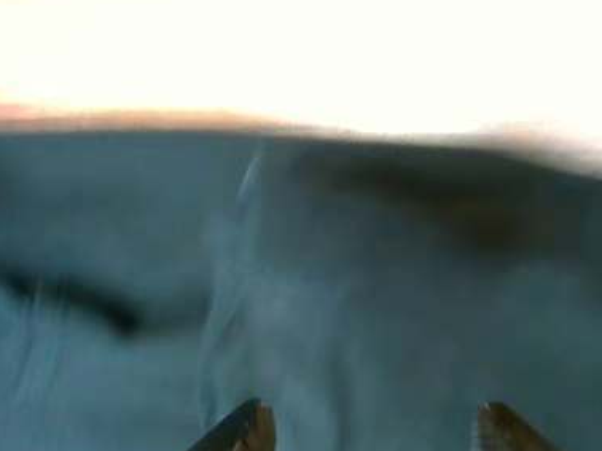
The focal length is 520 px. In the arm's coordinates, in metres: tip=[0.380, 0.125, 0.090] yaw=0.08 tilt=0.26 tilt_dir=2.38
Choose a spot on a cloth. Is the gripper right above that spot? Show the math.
Cloth: pixel (378, 286)
Where the gripper would land: (418, 274)
Error right in the picture ≈ -0.014 m
Error up in the picture ≈ -0.005 m
Picture right, in the arm's axes = (cos(yaw), sin(yaw)) = (cos(0.08), sin(0.08)) = (0.997, 0.080)
Picture up, in the arm's axes = (-sin(yaw), cos(yaw)) = (-0.080, 0.997)
Move = error right · picture right + error up · picture up = -0.014 · (0.997, 0.080) + (-0.005) · (-0.080, 0.997) = (-0.014, -0.006) m
Target = tip + move = (0.380, 0.125) + (-0.014, -0.006) = (0.366, 0.119) m
Distance to move = √((-0.014)² + (-0.006)²) = 0.015 m
Lined up (within 0.02 m)? 0.015 < 0.02, so yes
